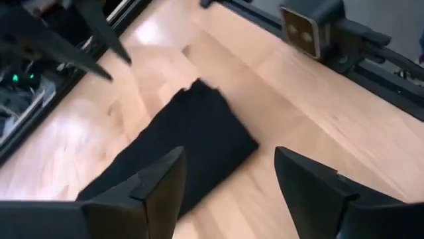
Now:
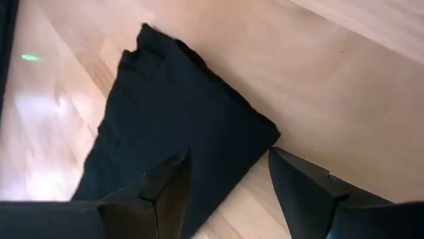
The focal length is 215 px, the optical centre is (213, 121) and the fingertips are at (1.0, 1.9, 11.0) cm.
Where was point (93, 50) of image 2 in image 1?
[153, 87]
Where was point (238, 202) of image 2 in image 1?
[220, 198]
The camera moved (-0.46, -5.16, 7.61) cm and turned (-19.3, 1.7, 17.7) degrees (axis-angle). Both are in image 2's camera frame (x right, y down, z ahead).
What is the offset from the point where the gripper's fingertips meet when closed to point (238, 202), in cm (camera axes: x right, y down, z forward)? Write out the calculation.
Same point in image 1: (220, 198)
Lens distortion: small
Without the rotation = (220, 198) rotated by (19.3, -1.7, -17.7) degrees = (224, 119)
Shift in y = 119 − 202 = -83 px
Pixels from centre = 119 − 121 = -2 px
Depth = (focal length × move down − pixels from centre × move ahead) ÷ shift = (215 × (-5.16) − (-2) × 7.61) ÷ (-83) = (-1109.4 − (-15.22)) ÷ (-83) = -1094.18 ÷ (-83) = 13.2 cm
Right of the camera = (x − centre x) × depth ÷ focal length = (238 − 213) × 13.2 ÷ 215 = 1.5 cm
Down from the camera = (y − centre y) × depth ÷ focal length = (202 − 121) × 13.2 ÷ 215 = 5.0 cm
From the fingertips = (right, down, depth) − fingertips = (1.5, 5.0, 13.2) − (1.0, 1.9, 11.0) = (0.5, 3.1, 2.2) cm
Between the fingers? no
